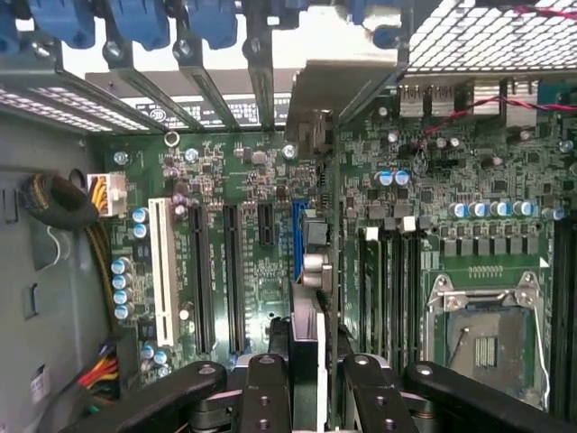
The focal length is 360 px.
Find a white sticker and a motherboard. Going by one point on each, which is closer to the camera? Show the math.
White sticker: at (41, 382), depth ≈ 16.0 cm
Motherboard: at (442, 227), depth ≈ 21.8 cm
Compare the depths: 16.0 < 21.8
Closer: white sticker
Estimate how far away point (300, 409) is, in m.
0.113
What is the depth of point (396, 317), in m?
0.220
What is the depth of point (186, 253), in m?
0.215
